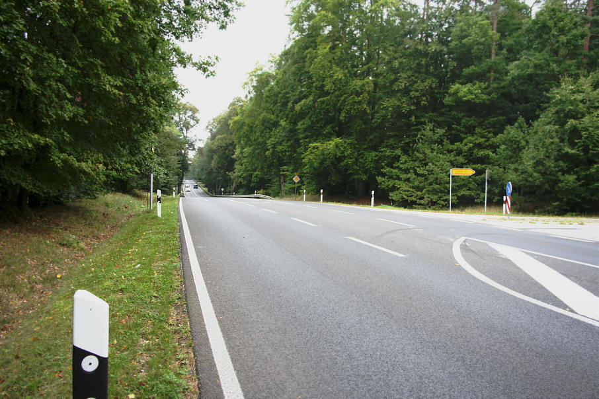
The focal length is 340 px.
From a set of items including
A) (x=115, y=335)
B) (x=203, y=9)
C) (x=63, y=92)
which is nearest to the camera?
(x=115, y=335)

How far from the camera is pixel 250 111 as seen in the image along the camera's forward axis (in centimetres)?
4075

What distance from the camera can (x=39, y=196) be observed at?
10297 millimetres

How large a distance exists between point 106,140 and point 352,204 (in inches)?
853

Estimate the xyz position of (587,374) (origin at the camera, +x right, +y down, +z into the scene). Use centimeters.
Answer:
(222, 135, 266)

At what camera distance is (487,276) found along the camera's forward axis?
17.7ft

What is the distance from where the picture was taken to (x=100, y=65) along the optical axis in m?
8.02

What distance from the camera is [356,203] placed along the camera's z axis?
32.2 metres

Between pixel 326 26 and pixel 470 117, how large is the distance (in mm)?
14879

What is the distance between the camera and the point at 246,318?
3836mm

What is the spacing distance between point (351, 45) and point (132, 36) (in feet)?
84.0

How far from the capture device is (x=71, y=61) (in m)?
7.58

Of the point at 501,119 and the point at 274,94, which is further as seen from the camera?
the point at 274,94

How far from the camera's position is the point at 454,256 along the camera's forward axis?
6746mm

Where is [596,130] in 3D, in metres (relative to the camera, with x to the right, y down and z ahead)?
(17.69, -4.11, 20.53)

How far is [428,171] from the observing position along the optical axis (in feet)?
91.6

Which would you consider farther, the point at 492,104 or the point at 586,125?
the point at 492,104

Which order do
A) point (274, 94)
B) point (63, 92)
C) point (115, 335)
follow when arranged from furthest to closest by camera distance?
1. point (274, 94)
2. point (63, 92)
3. point (115, 335)

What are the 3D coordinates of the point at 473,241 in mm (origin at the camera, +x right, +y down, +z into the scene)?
(4293, 1034, 8500)

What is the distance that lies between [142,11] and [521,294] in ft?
32.0

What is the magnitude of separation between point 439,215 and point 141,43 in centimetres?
1421

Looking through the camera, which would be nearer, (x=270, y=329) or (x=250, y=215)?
(x=270, y=329)

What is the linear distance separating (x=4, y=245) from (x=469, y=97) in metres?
28.5
